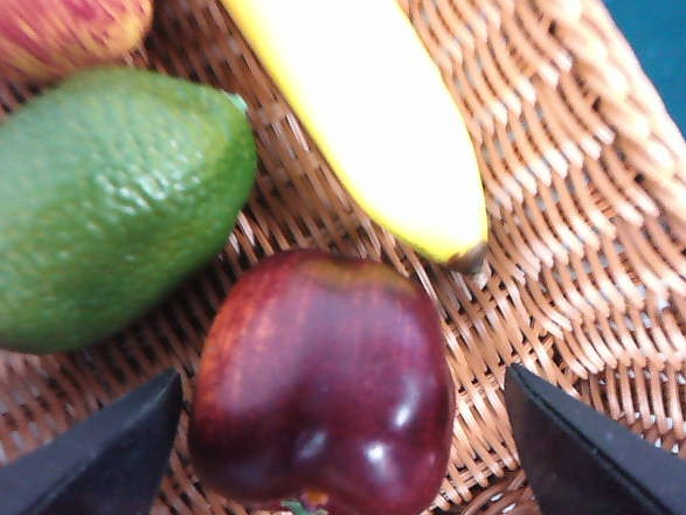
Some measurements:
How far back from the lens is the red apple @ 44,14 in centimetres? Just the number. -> 11.9
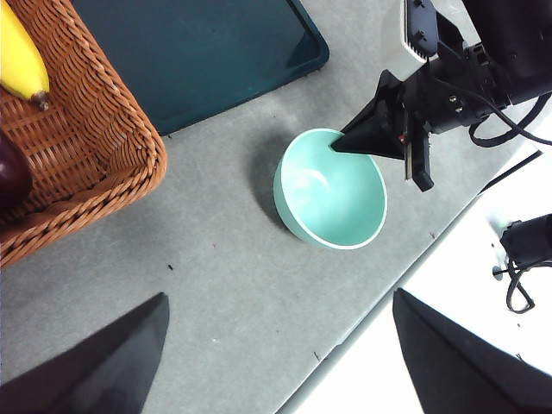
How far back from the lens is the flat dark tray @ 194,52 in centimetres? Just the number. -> 40.3
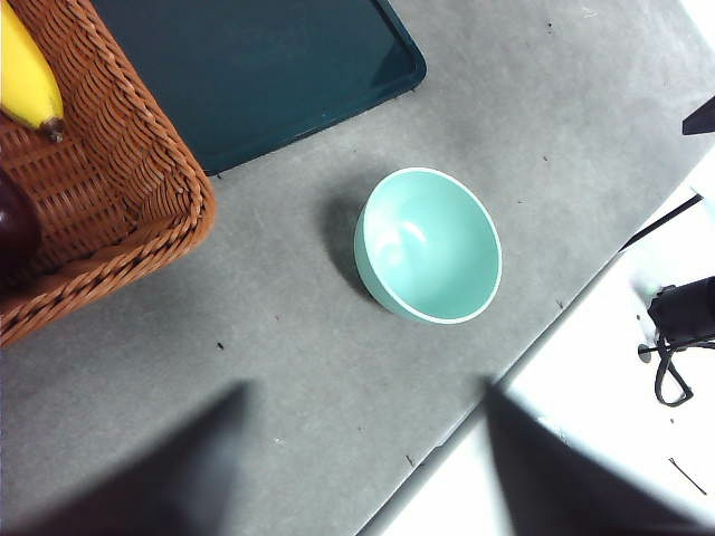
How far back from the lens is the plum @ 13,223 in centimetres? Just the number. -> 25.0
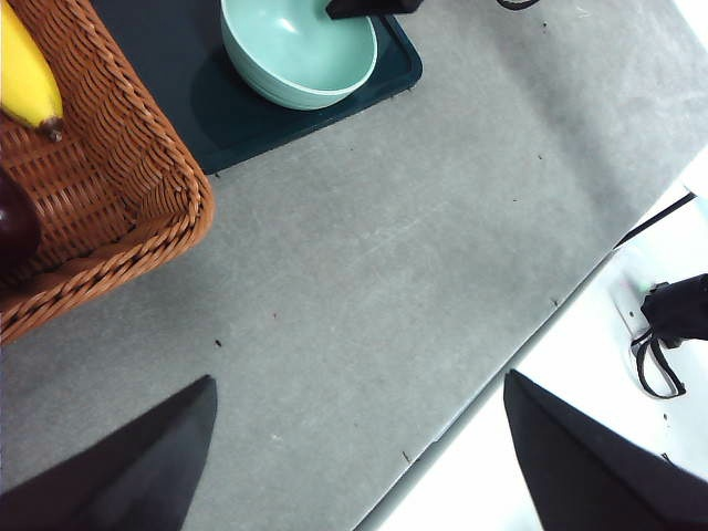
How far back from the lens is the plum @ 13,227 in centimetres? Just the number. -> 25.1
